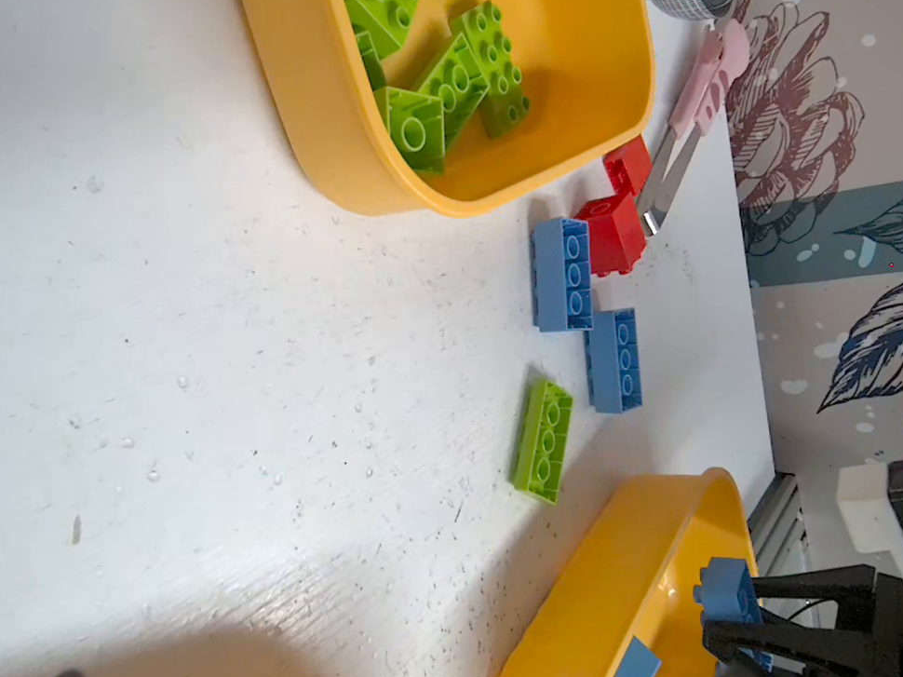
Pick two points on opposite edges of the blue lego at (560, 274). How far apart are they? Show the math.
Actual size ≈ 6.2 cm
Edge pixels: (558, 219), (564, 330)
Size in the image = sqrt((564 - 558)^2 + (330 - 219)^2) = 111 px
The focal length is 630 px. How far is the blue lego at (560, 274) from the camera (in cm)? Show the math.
Distance = focal length * actual size / size in the image = 630 * 6.2 / 111 = 35.2 cm
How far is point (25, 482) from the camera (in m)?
0.19
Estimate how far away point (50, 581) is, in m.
0.20
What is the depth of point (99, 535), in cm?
20.8
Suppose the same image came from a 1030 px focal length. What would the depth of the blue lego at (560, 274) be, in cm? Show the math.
Distance = focal length * actual size / size in the image = 1030 * 6.2 / 111 = 57.5 cm
